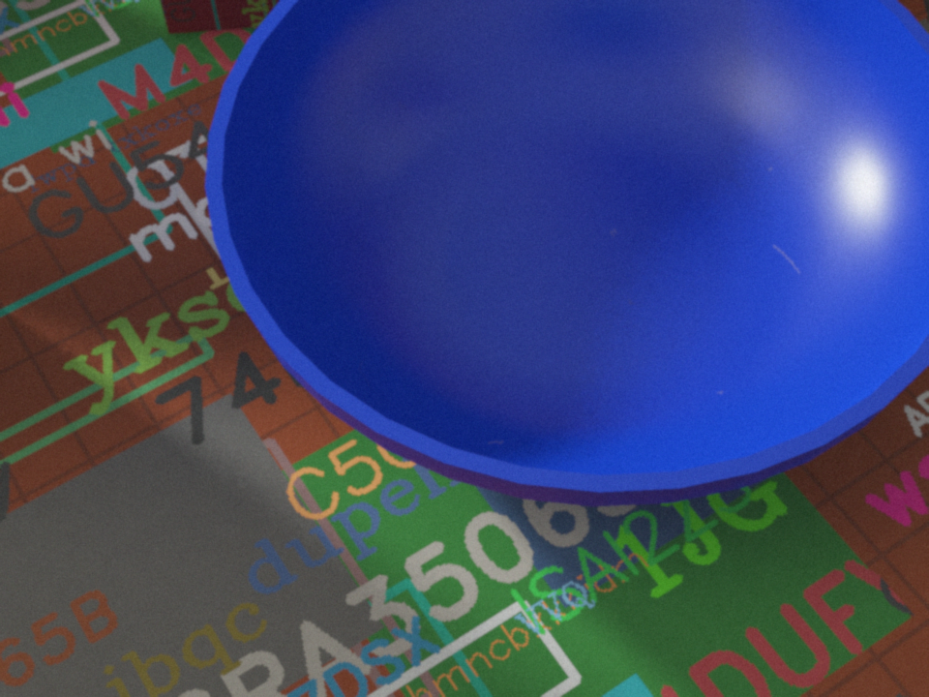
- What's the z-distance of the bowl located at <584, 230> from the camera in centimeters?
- about 28.9 cm
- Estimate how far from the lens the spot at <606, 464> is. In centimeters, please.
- about 24.9 cm
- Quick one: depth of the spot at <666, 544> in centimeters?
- about 25.4 cm
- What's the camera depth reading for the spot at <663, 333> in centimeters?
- about 27.5 cm
